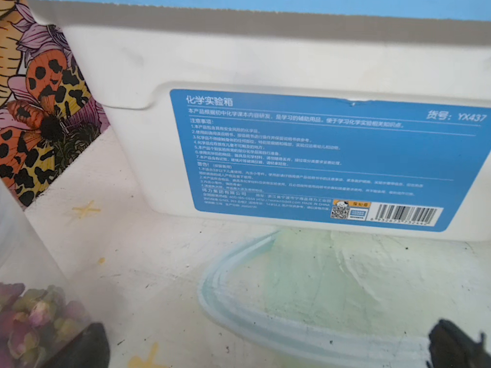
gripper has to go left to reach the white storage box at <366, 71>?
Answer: no
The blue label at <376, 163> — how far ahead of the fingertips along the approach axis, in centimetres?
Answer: Something like 10.7 centimetres.
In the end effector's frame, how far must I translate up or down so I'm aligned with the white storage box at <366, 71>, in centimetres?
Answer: Go 5.3 centimetres up.
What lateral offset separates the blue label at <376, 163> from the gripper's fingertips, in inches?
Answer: Just about 2.4 inches right.
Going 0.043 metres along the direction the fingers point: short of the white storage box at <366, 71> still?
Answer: yes
